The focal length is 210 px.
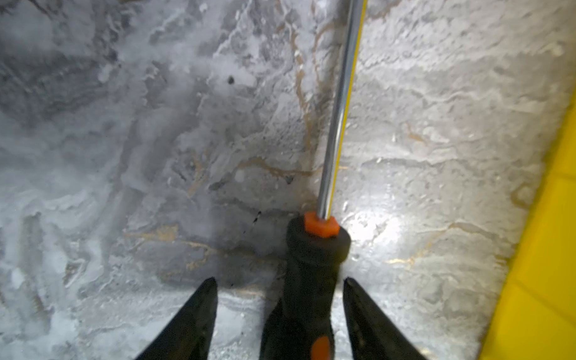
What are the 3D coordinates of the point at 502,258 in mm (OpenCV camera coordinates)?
(98, 34, 99)

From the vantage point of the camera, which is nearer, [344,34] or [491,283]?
[344,34]

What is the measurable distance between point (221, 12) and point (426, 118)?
86 mm

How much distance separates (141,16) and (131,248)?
0.092 metres

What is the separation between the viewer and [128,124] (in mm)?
84

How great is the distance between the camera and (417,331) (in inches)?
4.36

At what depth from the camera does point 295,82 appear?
0.081 metres

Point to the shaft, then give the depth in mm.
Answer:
[337, 108], 77 mm

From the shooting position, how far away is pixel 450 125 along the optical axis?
8.5 centimetres

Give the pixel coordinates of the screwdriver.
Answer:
(314, 255)

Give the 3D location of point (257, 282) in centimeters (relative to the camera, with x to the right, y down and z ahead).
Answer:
(-1.5, 4.7, 10.4)

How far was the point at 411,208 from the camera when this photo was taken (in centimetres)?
9.4

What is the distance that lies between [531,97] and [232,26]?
4.57 inches

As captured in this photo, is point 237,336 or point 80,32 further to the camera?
point 237,336

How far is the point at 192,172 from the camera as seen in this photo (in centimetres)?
9.0

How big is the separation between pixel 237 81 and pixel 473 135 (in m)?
0.095

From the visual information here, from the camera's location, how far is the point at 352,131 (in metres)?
0.085

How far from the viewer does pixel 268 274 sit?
0.102 metres

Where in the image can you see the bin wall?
(556, 255)
